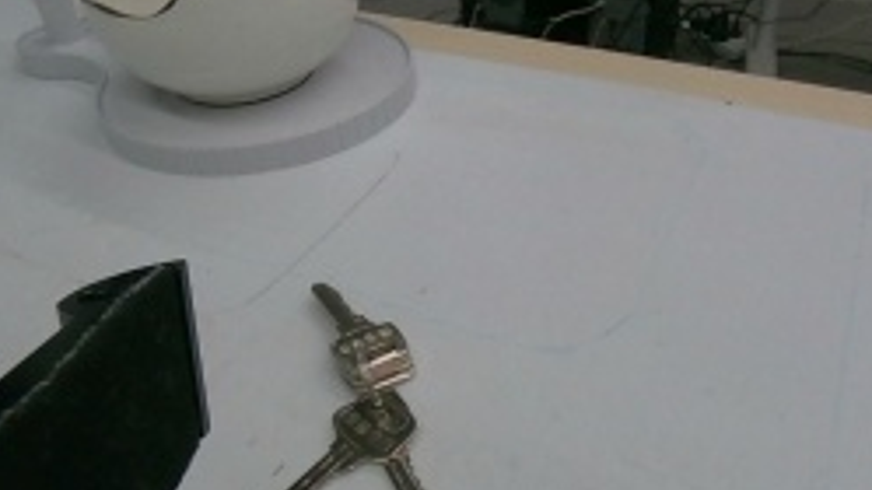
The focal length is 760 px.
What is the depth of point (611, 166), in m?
0.349
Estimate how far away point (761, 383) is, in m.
0.248
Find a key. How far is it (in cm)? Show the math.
Position in the image: (372, 355)
Edge pixels: (334, 343), (390, 324)
Size in the image = sqrt((390 - 334)^2 + (343 - 324)^2) = 59 px
Physical size: about 2.0 cm
Depth = focal length * physical size / size in the image = 760 * 2.0 / 59 = 25.8 cm
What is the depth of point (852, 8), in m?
2.069
